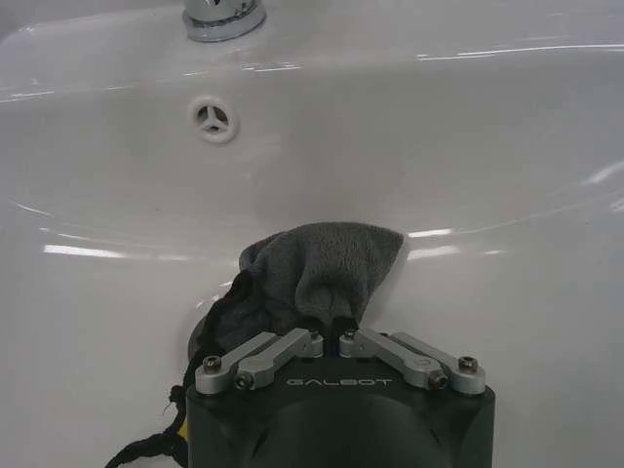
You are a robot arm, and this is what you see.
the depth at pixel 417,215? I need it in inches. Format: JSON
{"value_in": 9.5}
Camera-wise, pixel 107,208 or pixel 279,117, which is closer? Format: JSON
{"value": "pixel 279,117"}
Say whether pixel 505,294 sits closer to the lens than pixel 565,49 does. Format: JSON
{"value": false}
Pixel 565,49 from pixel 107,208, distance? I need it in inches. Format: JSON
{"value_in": 11.3}
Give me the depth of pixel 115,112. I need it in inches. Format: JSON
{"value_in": 8.9}
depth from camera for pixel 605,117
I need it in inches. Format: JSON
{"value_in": 7.3}
